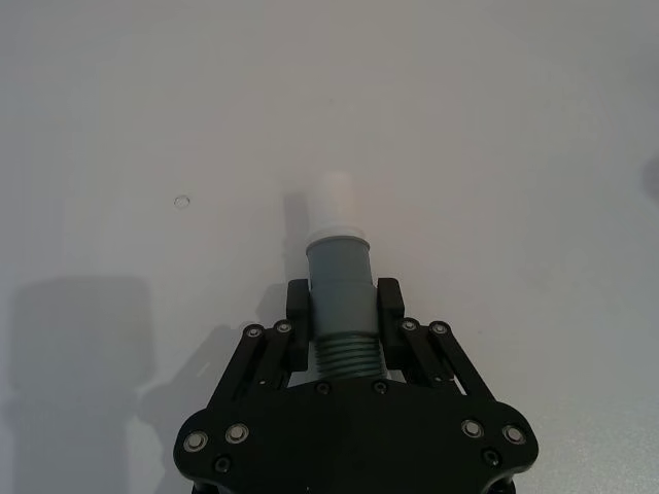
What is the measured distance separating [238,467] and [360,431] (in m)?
0.032

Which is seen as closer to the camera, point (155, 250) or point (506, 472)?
point (506, 472)

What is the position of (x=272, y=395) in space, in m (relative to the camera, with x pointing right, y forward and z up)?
(-0.016, 0.117, -0.043)

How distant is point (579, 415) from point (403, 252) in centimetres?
9.7

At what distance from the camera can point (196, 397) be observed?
0.167m

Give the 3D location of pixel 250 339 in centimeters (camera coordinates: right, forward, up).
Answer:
(-2.8, 14.8, -3.3)

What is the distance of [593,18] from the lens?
0.232m

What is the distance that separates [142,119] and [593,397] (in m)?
0.245

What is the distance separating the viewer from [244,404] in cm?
11.4

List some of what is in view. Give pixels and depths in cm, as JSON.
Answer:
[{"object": "white-tipped hose", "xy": [340, 273], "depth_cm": 16.3}]

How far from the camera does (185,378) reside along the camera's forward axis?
17.3 centimetres

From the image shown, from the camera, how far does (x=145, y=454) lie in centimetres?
15.9

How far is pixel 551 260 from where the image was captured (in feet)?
0.600

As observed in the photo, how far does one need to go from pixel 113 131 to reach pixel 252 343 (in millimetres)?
138

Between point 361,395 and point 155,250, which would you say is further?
point 155,250

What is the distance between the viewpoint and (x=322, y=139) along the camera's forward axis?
0.679 feet

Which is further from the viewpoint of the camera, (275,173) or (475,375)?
(275,173)

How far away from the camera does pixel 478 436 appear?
0.105 m
